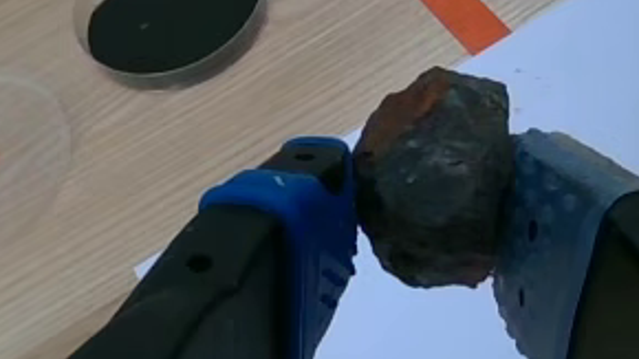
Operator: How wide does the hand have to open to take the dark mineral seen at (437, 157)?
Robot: Approximately 2.3 centimeters.
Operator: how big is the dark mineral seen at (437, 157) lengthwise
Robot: Approximately 3.4 centimeters.
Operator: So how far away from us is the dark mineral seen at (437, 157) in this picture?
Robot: Approximately 12.4 centimeters.
